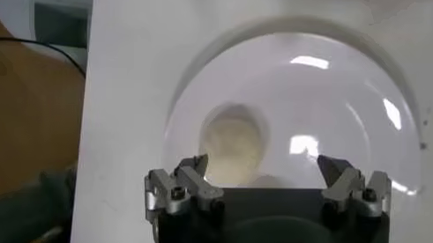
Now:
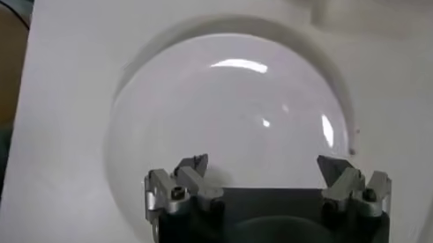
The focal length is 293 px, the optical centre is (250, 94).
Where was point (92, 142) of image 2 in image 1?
[152, 161]
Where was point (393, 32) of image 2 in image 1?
out of view
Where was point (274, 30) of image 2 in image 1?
[322, 26]
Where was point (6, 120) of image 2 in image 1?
[67, 162]
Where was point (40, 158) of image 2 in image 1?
[104, 182]
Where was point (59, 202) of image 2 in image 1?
[125, 227]
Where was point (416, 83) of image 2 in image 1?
out of view
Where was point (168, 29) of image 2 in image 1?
[216, 40]
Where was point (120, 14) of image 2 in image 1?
[169, 32]
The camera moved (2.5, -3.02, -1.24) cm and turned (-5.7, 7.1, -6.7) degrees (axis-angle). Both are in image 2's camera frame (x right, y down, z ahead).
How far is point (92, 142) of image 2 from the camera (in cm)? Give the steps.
Match in image 1: (152, 161)
Lens distortion: small
Without the rotation = (152, 161) rotated by (5.7, -7.1, 6.7) degrees = (106, 119)
Parallax in y = 119 − 142 = -23 px
Pixels from centre = 119 − 94 = 25 px
Depth = (focal length × move down − pixels from centre × move ahead) ÷ parallax = (293 × (-3.02) − 25 × (-1.24)) ÷ (-23) = (-884.86 − (-31)) ÷ (-23) = -853.86 ÷ (-23) = 37.1 cm
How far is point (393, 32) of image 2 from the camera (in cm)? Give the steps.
Match in image 1: out of view, so can't triangulate
Depth by eye ≈ 38.8 cm
